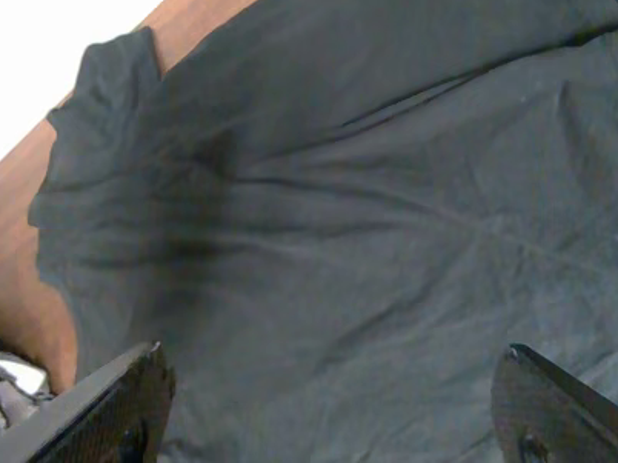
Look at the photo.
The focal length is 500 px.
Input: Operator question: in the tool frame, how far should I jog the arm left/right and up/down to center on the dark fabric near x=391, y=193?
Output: 0.050 m to the right and 0.116 m down
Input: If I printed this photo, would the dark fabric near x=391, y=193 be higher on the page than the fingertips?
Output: yes
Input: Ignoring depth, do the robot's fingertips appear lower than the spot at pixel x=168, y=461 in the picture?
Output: no
